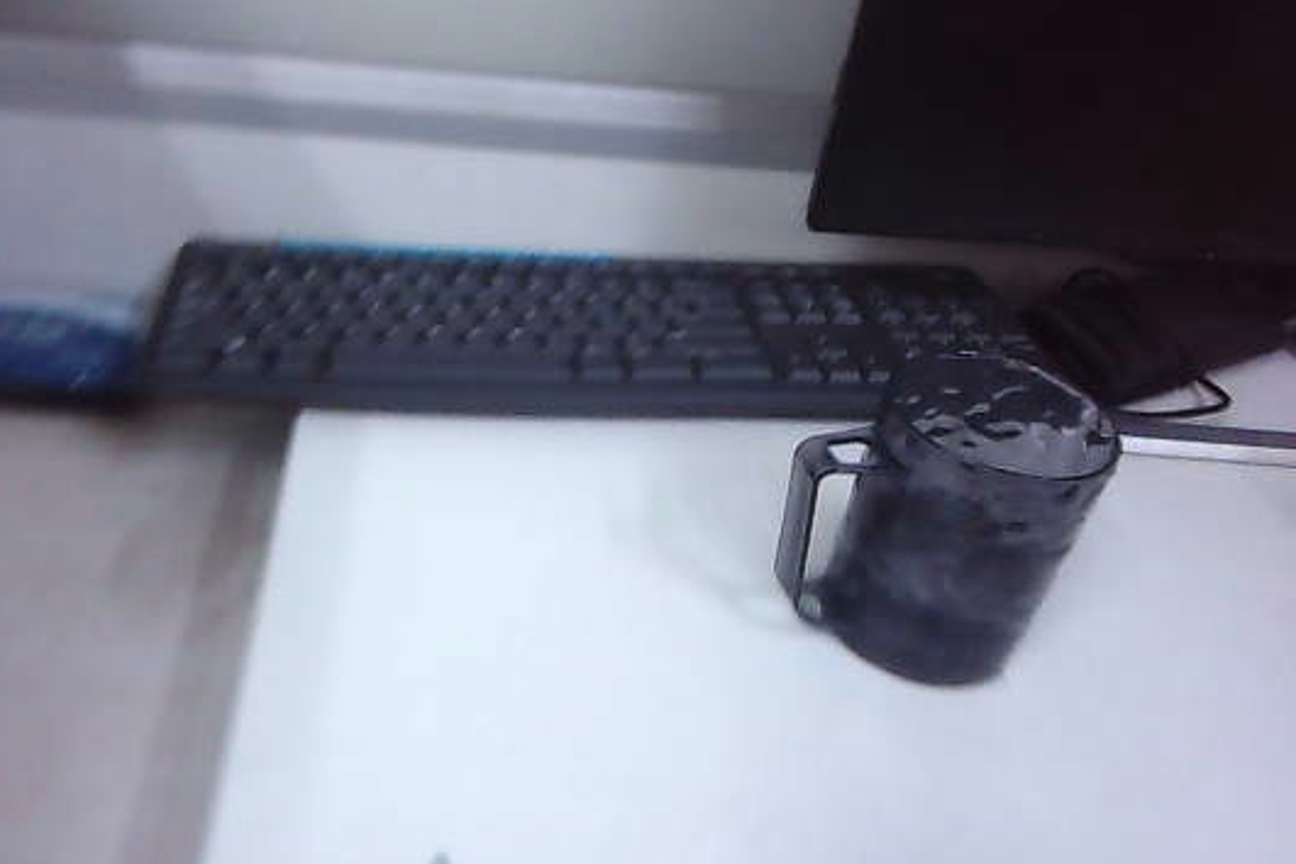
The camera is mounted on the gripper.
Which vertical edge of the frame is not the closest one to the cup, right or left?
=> Left.
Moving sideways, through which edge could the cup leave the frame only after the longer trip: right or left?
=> Left.
